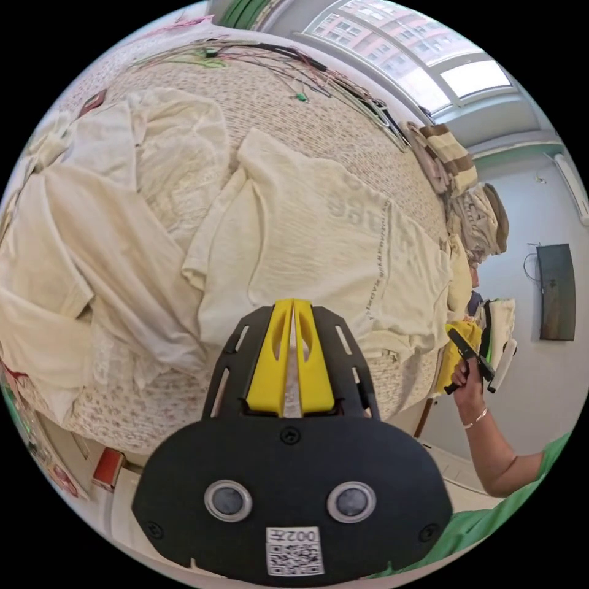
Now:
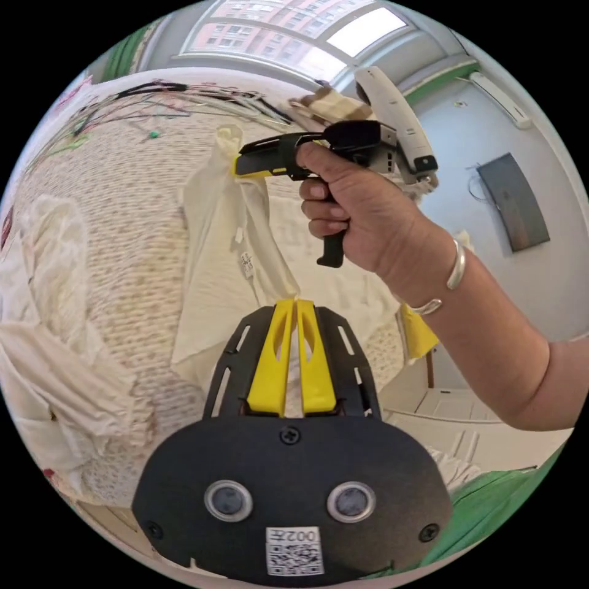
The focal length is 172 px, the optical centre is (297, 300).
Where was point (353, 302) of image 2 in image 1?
[422, 317]
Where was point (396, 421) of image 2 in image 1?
hidden
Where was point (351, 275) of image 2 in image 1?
[426, 296]
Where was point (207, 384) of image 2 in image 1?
hidden
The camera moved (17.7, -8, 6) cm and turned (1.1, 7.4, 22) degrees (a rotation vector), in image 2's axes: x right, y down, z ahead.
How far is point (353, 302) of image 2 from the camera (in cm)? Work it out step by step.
Match in image 1: (422, 317)
Lens distortion: too large to triangulate
Depth ≈ 44.5 cm
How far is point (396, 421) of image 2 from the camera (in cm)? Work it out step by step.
Match in image 1: hidden, so can't triangulate
Depth ≈ 119.2 cm
